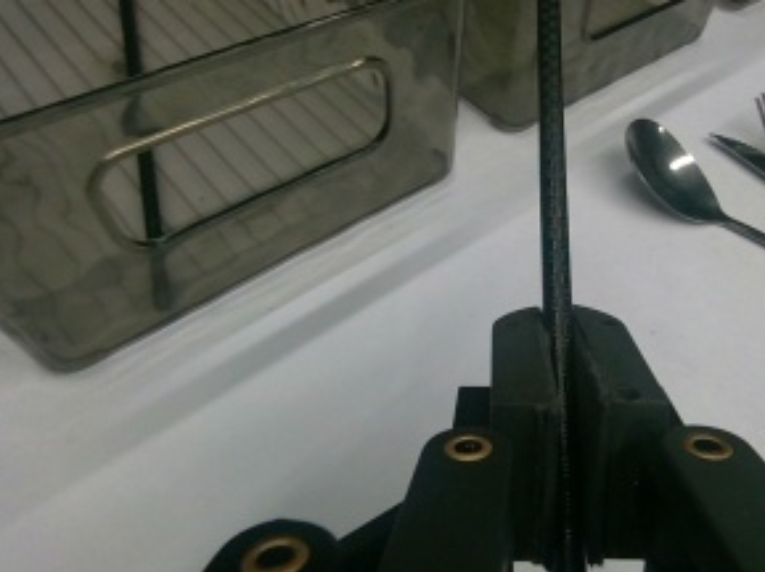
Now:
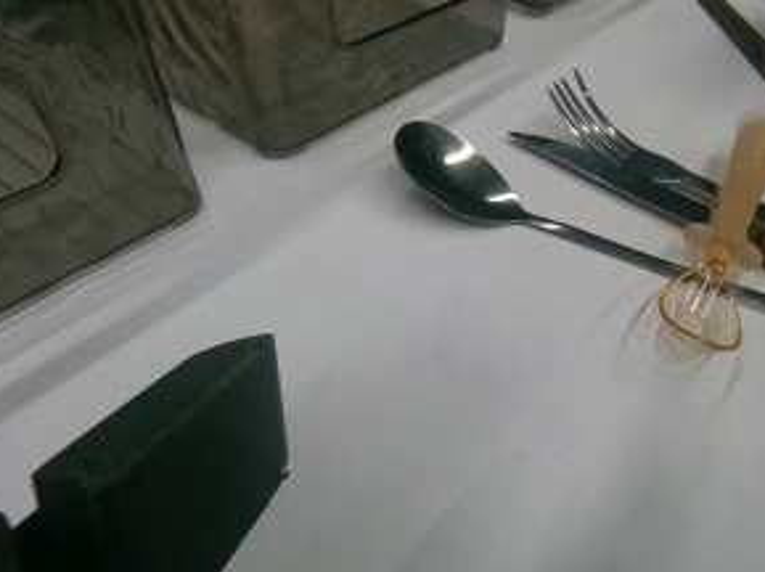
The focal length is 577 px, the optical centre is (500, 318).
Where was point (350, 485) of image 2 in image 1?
hidden
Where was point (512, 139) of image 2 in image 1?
[712, 140]
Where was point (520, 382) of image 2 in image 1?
[720, 368]
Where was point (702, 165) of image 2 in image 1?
out of view
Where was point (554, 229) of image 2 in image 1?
[750, 234]
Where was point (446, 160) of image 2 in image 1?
[670, 164]
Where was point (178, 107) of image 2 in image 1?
hidden
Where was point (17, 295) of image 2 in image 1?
[325, 232]
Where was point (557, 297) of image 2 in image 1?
[751, 298]
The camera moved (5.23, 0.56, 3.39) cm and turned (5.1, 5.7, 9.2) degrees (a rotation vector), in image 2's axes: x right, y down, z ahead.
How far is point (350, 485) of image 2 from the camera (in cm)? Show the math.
Match in image 1: hidden, so can't triangulate
Depth by eye ≈ 14.0 cm
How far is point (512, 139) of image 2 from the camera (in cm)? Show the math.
Match in image 1: (712, 140)
Lens distortion: small
With the camera's turn undone = (712, 140) rotated by (-5.1, -5.7, -9.2) degrees = (620, 174)
Parallax in x = 620 − 512 = 108 px
Pixels from centre = 620 − 500 = 120 px
Depth = (focal length × move right − pixels from centre × move ahead) ÷ parallax = (577 × 5.23 − 120 × 3.39) ÷ 108 = (3017.71 − 406.8) ÷ 108 = 2610.91 ÷ 108 = 24.2 cm
